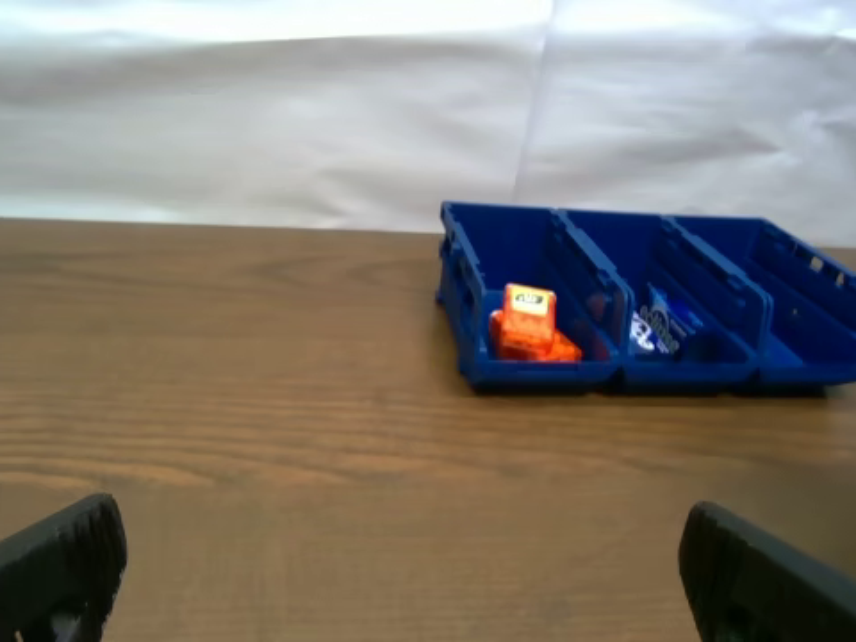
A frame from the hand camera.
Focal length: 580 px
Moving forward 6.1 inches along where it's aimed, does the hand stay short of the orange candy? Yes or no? yes
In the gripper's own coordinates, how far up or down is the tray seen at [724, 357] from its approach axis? 5.1 inches down
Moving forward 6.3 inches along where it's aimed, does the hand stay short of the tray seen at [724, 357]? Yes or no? yes
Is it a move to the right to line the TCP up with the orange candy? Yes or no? yes
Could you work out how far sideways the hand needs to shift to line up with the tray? 8.6 inches to the right
